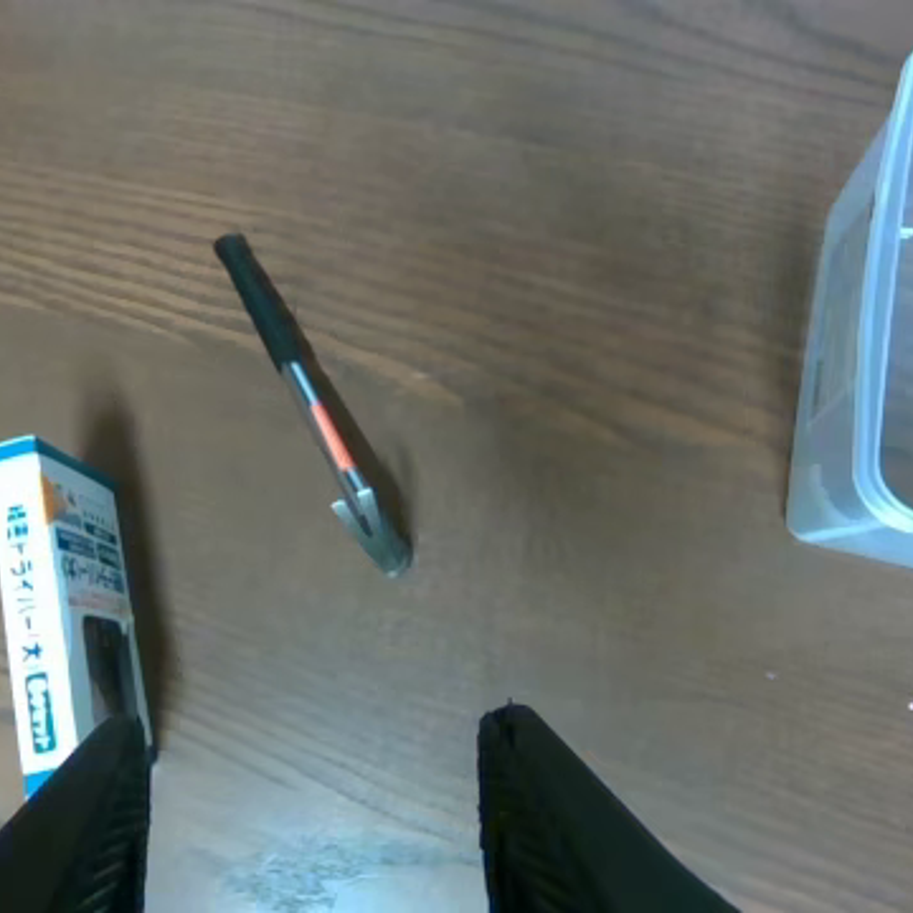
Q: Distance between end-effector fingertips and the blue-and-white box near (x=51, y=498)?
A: About 0.250 meters from the blue-and-white box near (x=51, y=498).
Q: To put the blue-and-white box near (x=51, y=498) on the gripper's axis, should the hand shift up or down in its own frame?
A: It's down in the gripper's frame.
